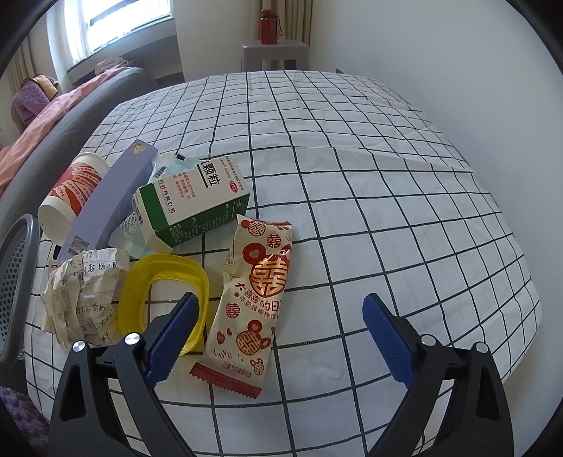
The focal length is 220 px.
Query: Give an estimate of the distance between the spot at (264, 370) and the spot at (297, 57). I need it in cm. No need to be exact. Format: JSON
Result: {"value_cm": 99}
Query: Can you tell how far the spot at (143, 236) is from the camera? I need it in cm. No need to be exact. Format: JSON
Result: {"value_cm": 15}
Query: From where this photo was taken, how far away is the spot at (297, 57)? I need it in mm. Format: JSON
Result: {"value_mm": 670}
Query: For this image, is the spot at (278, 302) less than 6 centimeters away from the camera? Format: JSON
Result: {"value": false}
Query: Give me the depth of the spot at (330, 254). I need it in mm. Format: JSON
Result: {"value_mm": 164}
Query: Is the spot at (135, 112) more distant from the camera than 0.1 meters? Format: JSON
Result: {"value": true}
